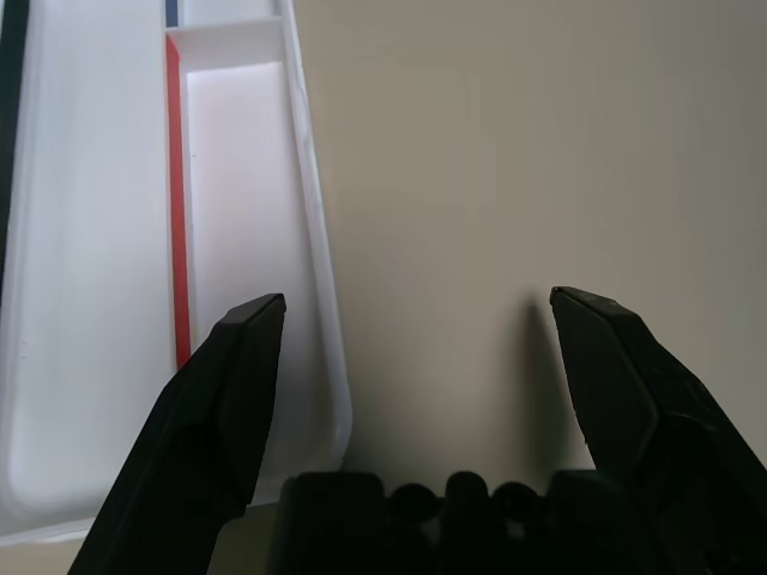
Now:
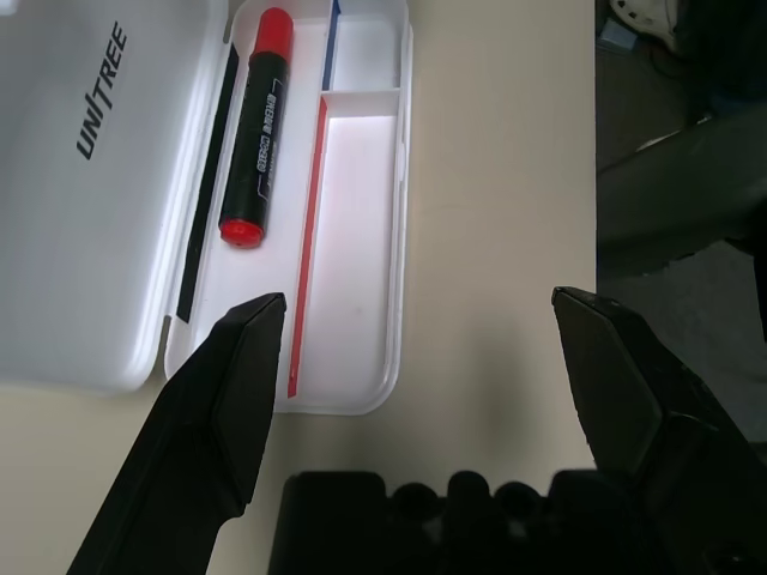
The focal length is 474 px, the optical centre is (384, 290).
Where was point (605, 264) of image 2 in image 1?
hidden
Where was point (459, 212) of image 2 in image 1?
hidden
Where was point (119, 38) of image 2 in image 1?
out of view
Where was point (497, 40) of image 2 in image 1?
[702, 86]
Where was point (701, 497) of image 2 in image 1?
on the gripper
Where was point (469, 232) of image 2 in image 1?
hidden
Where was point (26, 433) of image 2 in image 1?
out of view
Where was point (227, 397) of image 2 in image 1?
on the gripper
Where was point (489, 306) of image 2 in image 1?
hidden
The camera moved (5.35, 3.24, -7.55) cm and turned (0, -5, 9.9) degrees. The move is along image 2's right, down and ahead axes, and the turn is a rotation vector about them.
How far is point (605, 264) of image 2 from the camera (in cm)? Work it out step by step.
Match in image 1: hidden, so can't triangulate
Estimated depth ≈ 40.0 cm
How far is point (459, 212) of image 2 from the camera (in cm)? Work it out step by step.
Match in image 1: hidden, so can't triangulate
Estimated depth ≈ 19.5 cm
